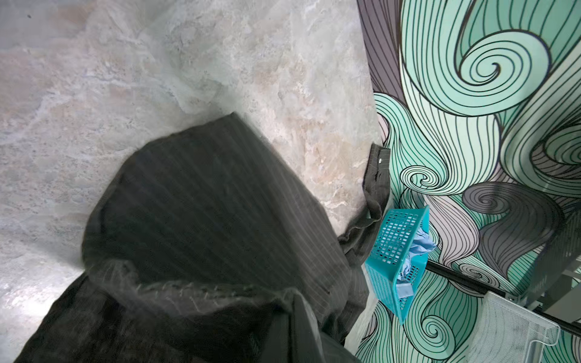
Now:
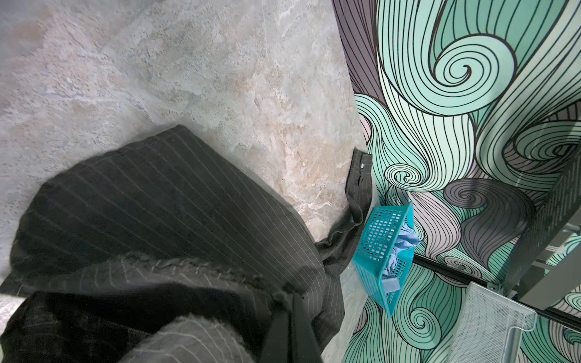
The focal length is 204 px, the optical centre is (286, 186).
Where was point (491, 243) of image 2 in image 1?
[512, 251]
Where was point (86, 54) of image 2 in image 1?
[124, 39]
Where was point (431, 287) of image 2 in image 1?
[444, 295]
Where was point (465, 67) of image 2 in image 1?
[494, 65]
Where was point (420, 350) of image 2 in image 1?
[433, 360]
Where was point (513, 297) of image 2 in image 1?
[535, 308]
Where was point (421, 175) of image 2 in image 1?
[440, 178]
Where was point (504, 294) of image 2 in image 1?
[526, 306]
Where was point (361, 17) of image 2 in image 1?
[385, 12]
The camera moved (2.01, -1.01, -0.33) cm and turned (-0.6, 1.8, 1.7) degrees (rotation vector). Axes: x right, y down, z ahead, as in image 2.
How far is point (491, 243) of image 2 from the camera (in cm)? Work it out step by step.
In image 1: (512, 251)
Lens distortion: small
Without the rotation = (512, 251) rotated by (0.6, -1.8, -1.7) degrees = (499, 240)
Disparity in x = 499 - 491 = 8 px, too small to triangulate
Depth ~ 60.7 cm
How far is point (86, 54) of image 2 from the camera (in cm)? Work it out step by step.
In image 1: (124, 39)
Lens distortion: small, but non-square pixels can throw off triangulation
Depth ~ 15.9 cm
